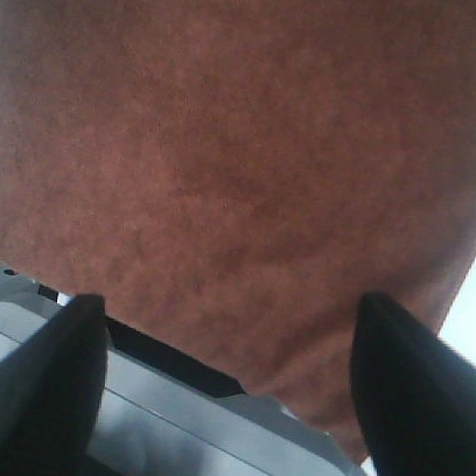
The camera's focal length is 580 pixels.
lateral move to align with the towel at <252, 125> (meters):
right 0.015
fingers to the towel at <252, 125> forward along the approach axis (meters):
0.180
